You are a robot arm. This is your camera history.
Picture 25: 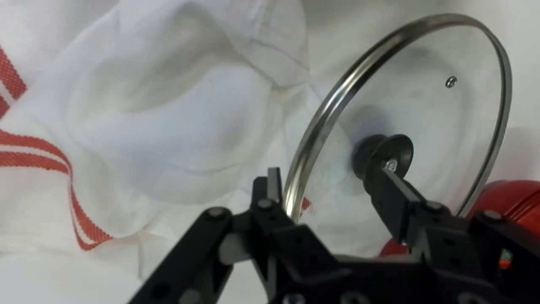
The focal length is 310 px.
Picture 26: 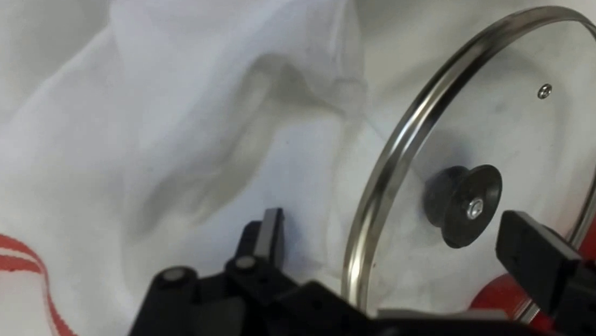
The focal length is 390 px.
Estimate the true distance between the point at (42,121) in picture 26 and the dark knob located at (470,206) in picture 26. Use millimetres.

~242 mm

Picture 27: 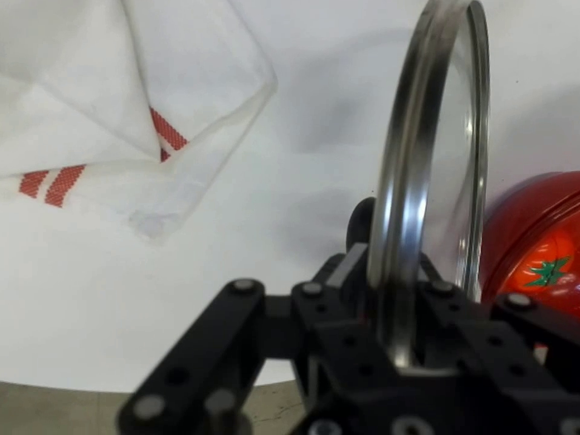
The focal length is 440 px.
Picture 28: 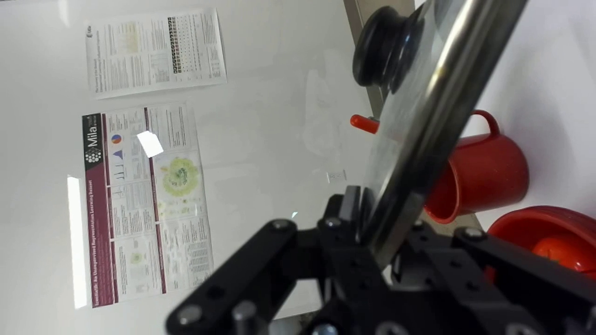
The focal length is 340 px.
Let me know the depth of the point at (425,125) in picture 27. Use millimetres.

~123 mm

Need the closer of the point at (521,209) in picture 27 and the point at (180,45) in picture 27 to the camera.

The point at (180,45) in picture 27

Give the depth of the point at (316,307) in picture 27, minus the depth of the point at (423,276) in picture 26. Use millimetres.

-195 mm

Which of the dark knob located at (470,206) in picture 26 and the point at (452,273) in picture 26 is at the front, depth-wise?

The dark knob located at (470,206) in picture 26

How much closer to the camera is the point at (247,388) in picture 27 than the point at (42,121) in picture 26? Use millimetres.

71 mm

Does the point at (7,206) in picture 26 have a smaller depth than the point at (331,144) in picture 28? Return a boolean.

True

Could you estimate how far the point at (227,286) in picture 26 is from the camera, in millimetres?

~112 mm

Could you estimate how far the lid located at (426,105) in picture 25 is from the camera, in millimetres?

~297 mm

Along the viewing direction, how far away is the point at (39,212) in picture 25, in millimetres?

~210 mm

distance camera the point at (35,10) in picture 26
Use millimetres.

~160 mm

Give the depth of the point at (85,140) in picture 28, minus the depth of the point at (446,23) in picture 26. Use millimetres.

2086 mm

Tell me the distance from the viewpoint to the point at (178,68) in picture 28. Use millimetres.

~2499 mm

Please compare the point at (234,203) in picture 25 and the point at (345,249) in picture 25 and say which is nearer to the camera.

The point at (234,203) in picture 25

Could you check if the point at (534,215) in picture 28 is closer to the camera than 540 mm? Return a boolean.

True

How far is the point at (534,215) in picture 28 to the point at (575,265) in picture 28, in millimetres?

~49 mm

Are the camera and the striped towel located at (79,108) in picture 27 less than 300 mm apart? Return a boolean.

True

